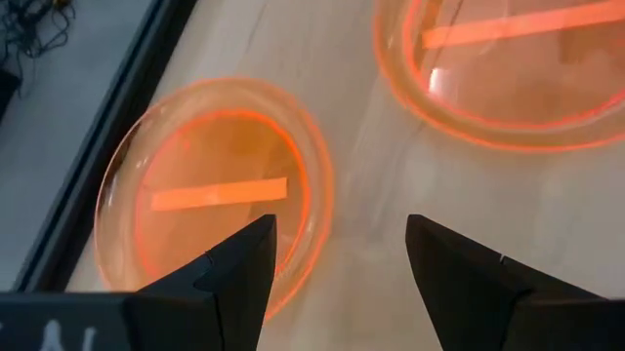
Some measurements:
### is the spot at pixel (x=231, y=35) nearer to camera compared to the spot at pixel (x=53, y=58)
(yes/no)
Yes

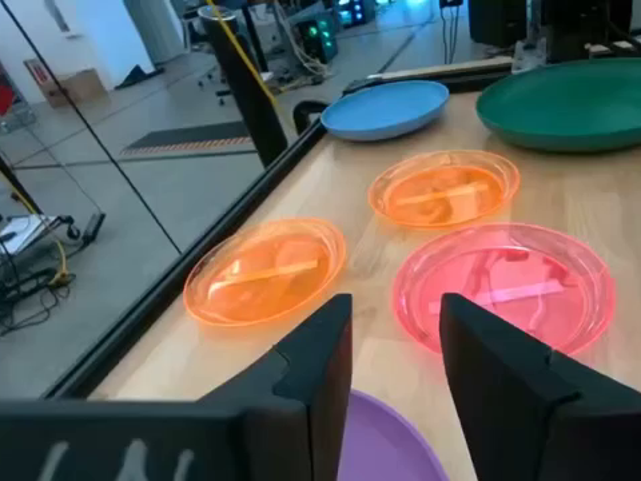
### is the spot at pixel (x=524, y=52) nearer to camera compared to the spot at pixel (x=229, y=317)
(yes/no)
No

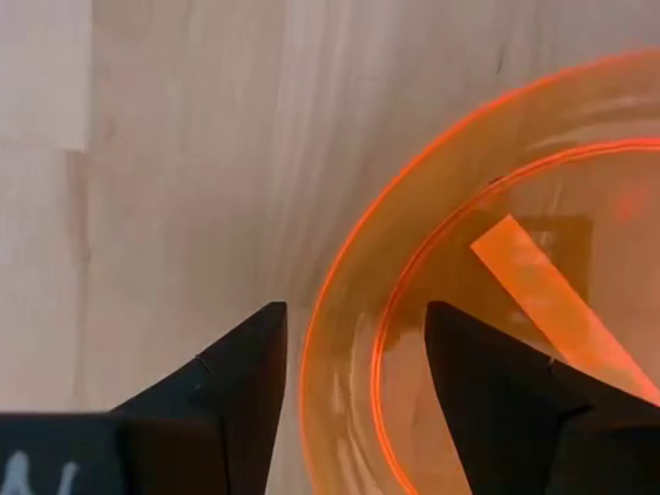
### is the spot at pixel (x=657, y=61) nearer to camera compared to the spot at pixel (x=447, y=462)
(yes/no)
Yes

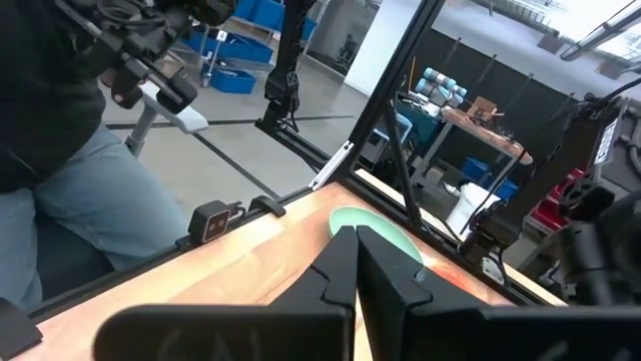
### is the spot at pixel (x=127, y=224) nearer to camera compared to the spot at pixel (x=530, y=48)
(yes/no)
Yes

